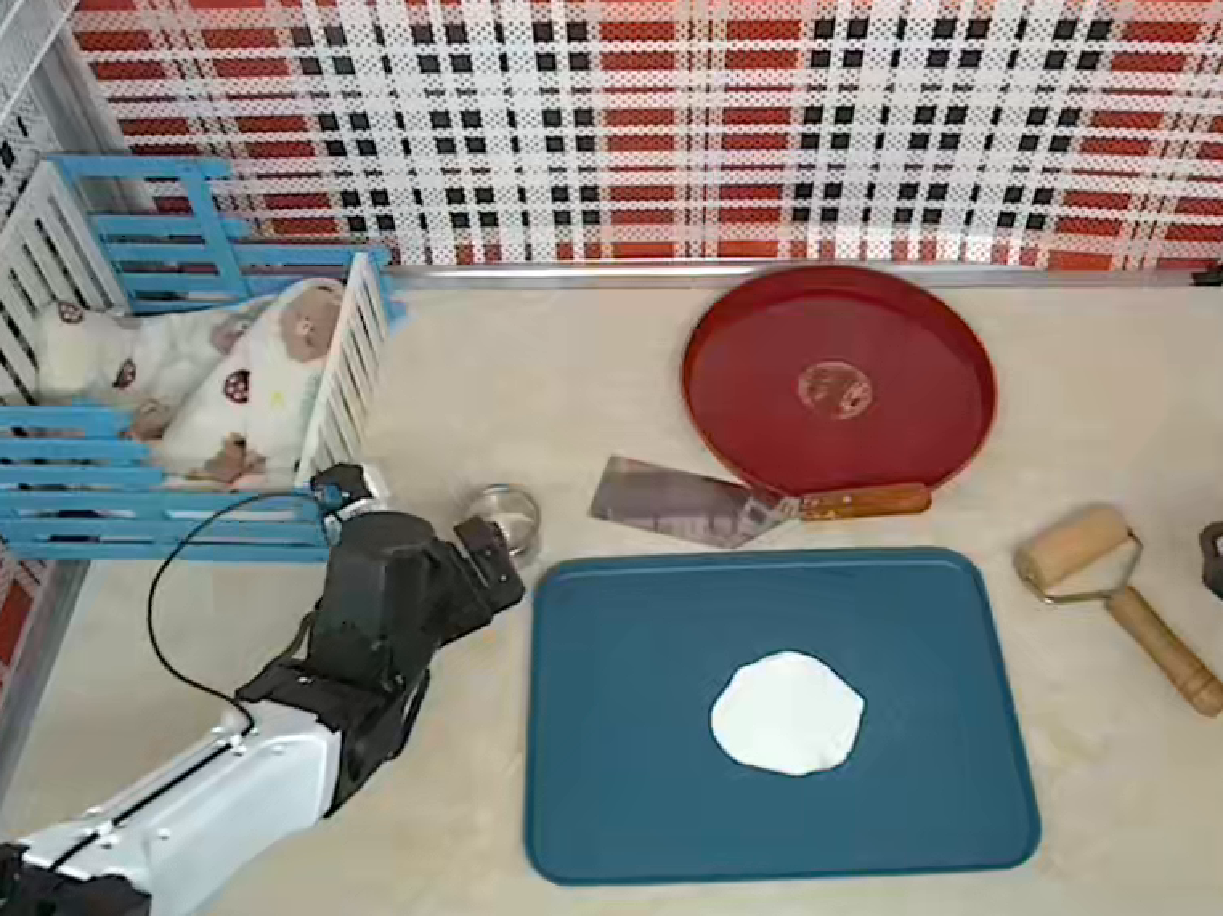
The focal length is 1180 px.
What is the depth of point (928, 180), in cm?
122.5
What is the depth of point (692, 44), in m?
1.084
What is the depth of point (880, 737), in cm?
90.9
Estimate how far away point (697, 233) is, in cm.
127.9
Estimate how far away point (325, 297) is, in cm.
109.4
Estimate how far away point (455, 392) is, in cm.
114.0
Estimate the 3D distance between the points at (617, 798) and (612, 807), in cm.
0.8
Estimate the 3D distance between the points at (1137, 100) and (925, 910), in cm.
76.3
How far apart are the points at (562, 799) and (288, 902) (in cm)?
20.8
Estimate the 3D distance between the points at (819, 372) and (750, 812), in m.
0.430
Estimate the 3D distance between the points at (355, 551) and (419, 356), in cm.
50.6
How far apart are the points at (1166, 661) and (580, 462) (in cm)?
52.3
